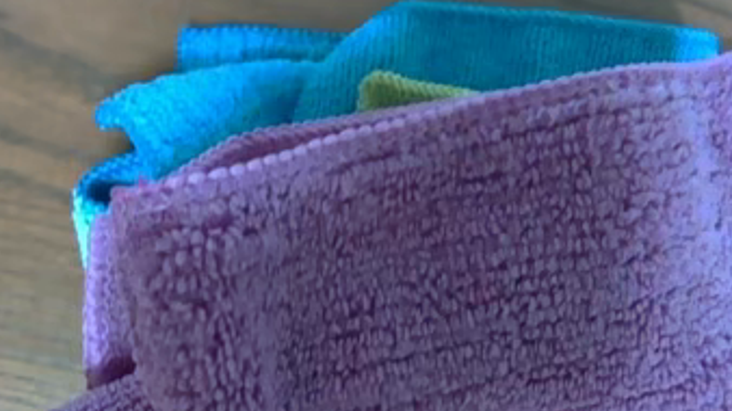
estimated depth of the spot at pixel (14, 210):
209 millimetres
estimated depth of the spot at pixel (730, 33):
255 millimetres
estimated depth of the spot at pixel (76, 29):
222 millimetres
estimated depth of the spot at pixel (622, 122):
124 millimetres
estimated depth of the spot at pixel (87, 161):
215 millimetres
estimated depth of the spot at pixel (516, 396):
126 millimetres
